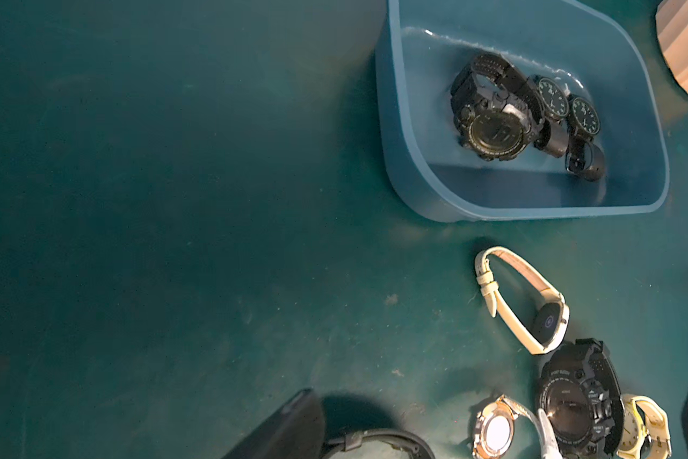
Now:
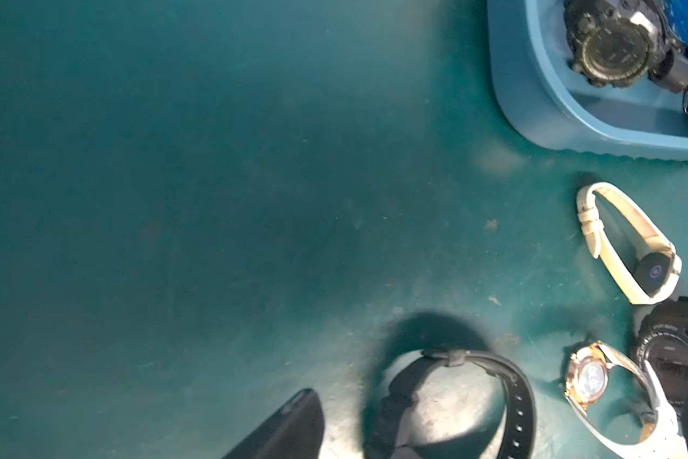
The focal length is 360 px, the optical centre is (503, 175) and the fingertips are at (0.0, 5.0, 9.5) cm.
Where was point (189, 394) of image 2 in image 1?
out of view
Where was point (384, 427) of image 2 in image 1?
out of view
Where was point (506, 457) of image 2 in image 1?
out of view
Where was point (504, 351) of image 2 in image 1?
[409, 422]
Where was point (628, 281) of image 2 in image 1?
[525, 334]
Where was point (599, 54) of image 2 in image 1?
[484, 134]
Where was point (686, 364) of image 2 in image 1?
[581, 403]
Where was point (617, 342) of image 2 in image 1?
[522, 392]
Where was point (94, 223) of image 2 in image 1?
out of view
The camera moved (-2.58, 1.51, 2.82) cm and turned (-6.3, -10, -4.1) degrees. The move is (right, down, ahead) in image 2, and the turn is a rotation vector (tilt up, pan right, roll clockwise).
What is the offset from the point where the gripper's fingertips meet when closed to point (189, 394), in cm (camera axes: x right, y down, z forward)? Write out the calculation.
Same point in image 1: out of view, so can't triangulate
Depth: about 13.9 cm
Right of the camera: about -12.2 cm
Down from the camera: about 7.9 cm
From the fingertips = (right, down, depth) - fingertips = (-12.2, 7.9, 13.9) - (0.0, 5.0, 9.5) = (-12.2, 2.9, 4.4) cm
Would closing now pinch that exact spot? no
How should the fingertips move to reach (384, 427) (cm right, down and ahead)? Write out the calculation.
Same point in image 1: out of view, so can't triangulate
Depth: about 14.9 cm
Right of the camera: about -4.9 cm
Down from the camera: about 9.7 cm
From the fingertips = (right, down, depth) - fingertips = (-4.9, 9.7, 14.9) - (0.0, 5.0, 9.5) = (-4.9, 4.7, 5.4) cm
Would closing now pinch that exact spot? no
